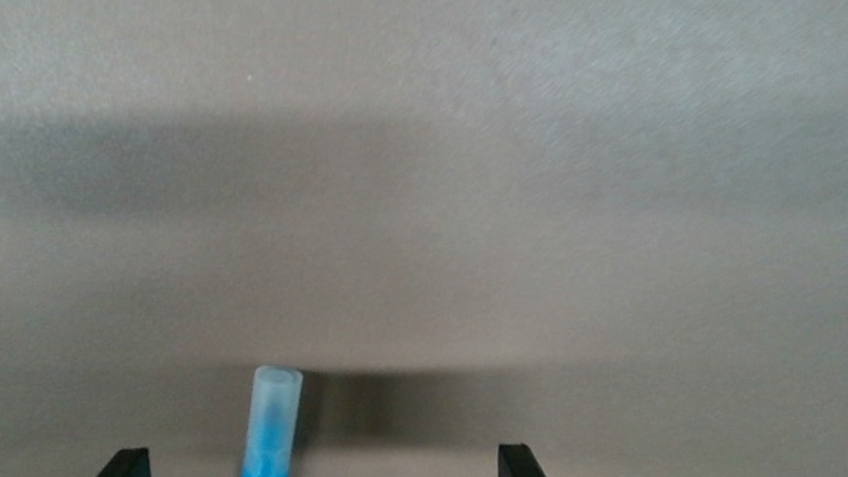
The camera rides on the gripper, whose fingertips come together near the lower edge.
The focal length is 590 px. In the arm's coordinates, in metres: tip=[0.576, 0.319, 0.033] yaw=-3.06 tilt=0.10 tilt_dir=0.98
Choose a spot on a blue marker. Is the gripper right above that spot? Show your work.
Blue marker: pixel (277, 384)
Spot straight below the gripper: (337, 403)
Gap right in the image ≈ -0.017 m
Gap up in the image ≈ 0.008 m
Image right, in the arm's axes = (cos(yaw), sin(yaw)) = (cos(-3.06), sin(-3.06)) = (-0.997, -0.082)
Image up, in the arm's axes = (-sin(yaw), cos(yaw)) = (0.082, -0.997)
Move = gap right × image right + gap up × image up = -0.017 × (-0.997, -0.082) + 0.008 × (0.082, -0.997) = (0.018, -0.007) m
Goal = tip + move = (0.576, 0.319) + (0.018, -0.007) = (0.594, 0.312) m
Length of the move = √(0.018² + (-0.007)²) = 0.019 m
Lined up (within 0.02 m)? 0.019 < 0.02, so yes
